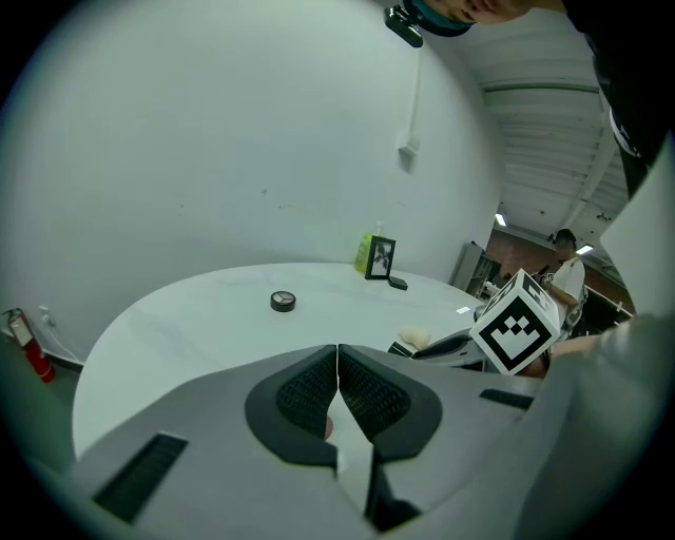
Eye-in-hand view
viewer distance to the spot at pixel (300, 297) - 36 cm
the spot at pixel (372, 408) distance from lens - 7 cm
the spot at pixel (385, 295) distance to camera - 48 cm
nearer to lens (the spot at pixel (413, 201) / the spot at pixel (256, 194)) - the spot at pixel (256, 194)
the spot at pixel (227, 266) to the spot at pixel (300, 297) straight line - 31 cm
nearer item, the spot at pixel (227, 266) vs the spot at pixel (254, 291) - the spot at pixel (254, 291)
the spot at pixel (413, 201)–the spot at pixel (385, 295) distance - 57 cm
